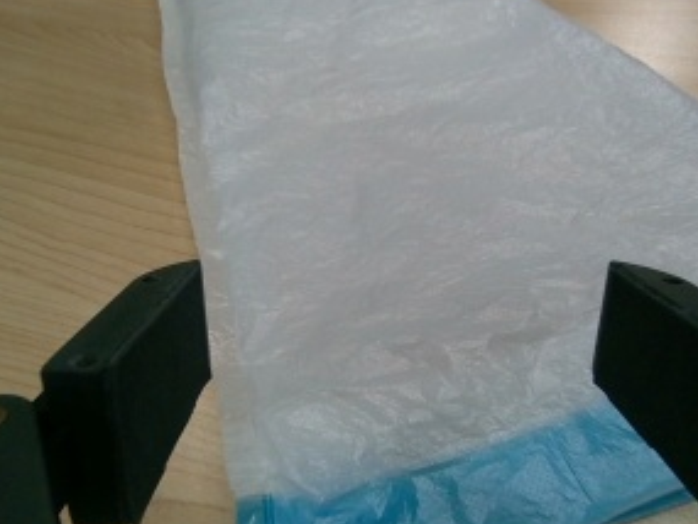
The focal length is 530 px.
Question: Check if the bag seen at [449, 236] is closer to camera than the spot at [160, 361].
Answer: no

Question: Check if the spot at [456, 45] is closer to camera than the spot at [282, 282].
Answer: no

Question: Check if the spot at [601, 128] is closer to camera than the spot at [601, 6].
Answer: yes

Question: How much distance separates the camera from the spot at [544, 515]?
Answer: 0.130 metres

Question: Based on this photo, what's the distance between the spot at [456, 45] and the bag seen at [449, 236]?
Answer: 0.155 metres

